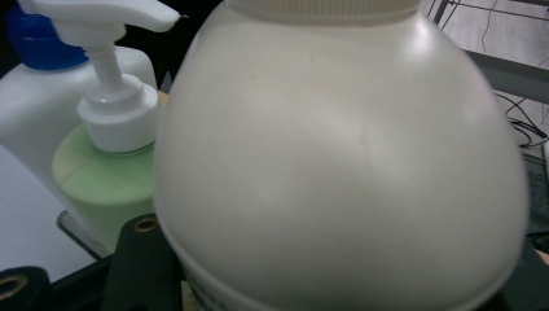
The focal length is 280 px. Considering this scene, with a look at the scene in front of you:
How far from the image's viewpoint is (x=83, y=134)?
145mm

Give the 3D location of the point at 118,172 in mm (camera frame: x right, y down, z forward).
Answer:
(-71, 8, 128)

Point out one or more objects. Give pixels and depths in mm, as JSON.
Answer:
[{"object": "green pump bottle", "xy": [104, 175], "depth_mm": 128}, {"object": "blue cap", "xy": [48, 44], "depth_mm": 155}]

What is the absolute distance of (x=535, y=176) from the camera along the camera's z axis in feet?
3.907

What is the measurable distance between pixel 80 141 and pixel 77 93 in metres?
0.038

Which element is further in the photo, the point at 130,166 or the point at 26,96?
the point at 26,96

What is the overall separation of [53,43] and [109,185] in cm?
9.5

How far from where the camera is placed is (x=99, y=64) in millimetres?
112

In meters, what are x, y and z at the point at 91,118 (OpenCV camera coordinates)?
(-0.079, -0.016, 0.122)

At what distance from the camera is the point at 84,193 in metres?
0.123

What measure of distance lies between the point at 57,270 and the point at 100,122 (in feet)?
0.826

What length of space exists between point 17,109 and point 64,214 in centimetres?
12.6

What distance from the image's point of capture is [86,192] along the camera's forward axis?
12.3 centimetres

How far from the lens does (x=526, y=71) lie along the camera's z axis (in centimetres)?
125.2

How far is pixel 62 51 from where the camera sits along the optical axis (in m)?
0.158

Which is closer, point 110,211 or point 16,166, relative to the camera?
point 110,211

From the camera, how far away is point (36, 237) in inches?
11.99

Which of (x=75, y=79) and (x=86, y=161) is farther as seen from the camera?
(x=75, y=79)
